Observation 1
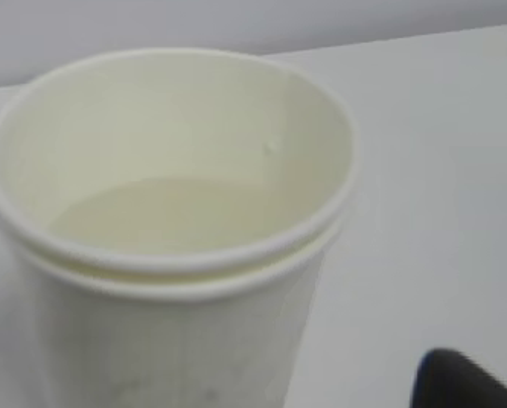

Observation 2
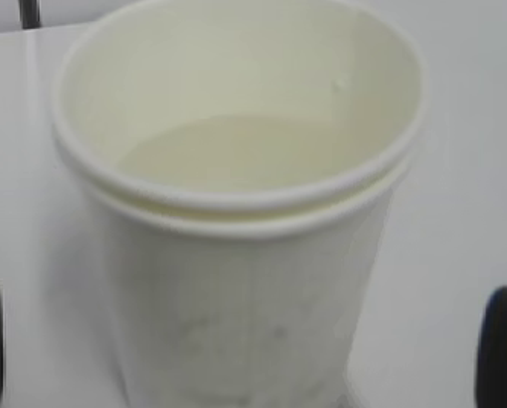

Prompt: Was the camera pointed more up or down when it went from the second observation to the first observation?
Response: Up.

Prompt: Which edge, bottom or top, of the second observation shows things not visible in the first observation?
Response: Bottom.

